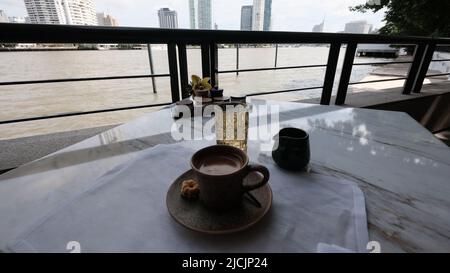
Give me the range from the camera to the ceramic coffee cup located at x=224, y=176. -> The depth is 33.1 cm.
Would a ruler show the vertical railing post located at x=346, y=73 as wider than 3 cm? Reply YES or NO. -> YES
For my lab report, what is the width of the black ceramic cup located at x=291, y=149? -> It's about 7.1 cm across.
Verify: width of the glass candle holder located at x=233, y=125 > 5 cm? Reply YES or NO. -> YES
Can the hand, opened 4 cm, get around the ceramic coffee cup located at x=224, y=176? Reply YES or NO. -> NO
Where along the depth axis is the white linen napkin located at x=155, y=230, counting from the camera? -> 34.1 cm from the camera.
